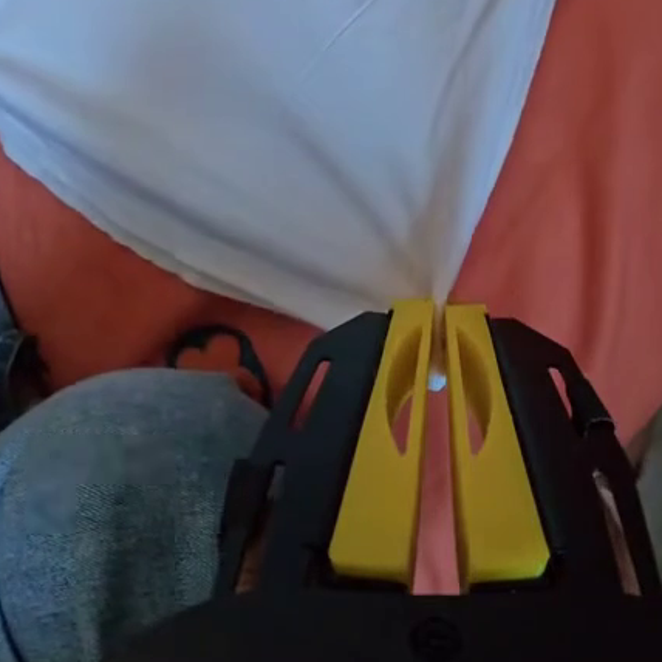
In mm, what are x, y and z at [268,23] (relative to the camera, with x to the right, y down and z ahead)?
(-41, -160, 198)

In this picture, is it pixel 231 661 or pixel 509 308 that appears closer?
pixel 231 661

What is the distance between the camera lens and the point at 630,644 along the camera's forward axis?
3.8 centimetres

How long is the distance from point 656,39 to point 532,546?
227 mm

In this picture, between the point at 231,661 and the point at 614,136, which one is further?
the point at 614,136

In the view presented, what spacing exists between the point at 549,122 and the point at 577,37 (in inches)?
1.90

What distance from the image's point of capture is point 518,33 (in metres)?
0.162

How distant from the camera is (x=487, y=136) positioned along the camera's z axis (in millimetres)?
175

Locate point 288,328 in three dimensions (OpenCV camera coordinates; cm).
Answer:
(-2.3, -0.1, 23.3)

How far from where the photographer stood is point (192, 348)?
254mm

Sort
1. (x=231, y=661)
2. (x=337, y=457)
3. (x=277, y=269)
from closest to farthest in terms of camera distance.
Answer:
1. (x=231, y=661)
2. (x=337, y=457)
3. (x=277, y=269)

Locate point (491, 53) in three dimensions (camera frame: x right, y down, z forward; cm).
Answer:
(7.0, -13.1, 16.9)

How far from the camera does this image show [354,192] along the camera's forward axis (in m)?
0.207

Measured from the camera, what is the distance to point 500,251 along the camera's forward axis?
0.183 meters

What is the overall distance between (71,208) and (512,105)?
291 mm

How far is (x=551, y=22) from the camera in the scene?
15.6 centimetres

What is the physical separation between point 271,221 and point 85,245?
151mm

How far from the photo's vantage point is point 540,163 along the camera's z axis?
0.170 meters

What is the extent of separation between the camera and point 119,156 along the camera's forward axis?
242mm

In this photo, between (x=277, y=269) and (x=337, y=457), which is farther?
(x=277, y=269)

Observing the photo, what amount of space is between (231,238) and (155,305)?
2.75 inches

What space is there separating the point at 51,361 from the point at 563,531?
0.377 meters

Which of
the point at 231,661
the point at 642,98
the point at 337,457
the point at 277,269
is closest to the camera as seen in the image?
the point at 231,661
